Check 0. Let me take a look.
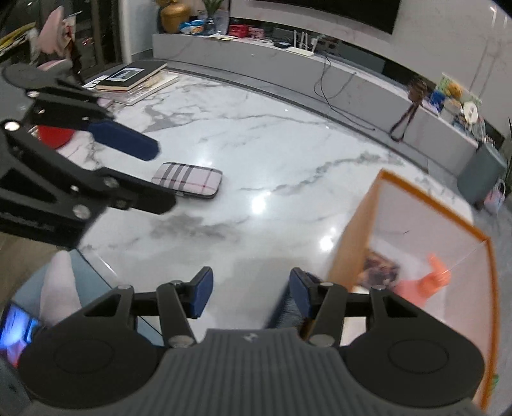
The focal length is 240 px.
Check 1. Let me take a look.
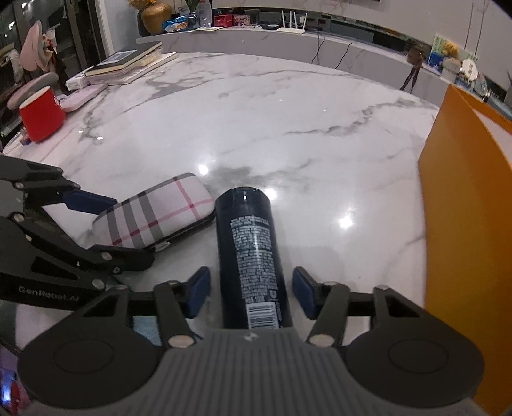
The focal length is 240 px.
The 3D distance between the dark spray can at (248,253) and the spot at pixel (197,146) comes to 17.8 centimetres.
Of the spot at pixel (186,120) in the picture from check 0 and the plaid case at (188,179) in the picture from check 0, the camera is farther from the spot at pixel (186,120) in the picture from check 0.
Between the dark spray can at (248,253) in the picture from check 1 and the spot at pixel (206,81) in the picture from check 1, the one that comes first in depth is the dark spray can at (248,253) in the picture from check 1.
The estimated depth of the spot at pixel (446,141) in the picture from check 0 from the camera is 118.2 centimetres.
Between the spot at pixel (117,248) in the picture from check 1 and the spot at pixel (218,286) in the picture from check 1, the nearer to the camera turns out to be the spot at pixel (117,248) in the picture from check 1.
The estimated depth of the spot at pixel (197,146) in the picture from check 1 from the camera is 26.6 centimetres.
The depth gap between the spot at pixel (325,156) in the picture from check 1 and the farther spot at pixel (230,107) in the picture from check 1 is 7.6 centimetres.
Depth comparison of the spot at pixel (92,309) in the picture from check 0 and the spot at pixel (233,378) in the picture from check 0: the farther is the spot at pixel (92,309) in the picture from check 0.
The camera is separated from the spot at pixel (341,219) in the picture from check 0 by 36.0 centimetres.
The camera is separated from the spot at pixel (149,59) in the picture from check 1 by 50.1 centimetres.
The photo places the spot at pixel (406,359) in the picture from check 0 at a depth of 4.3 centimetres.
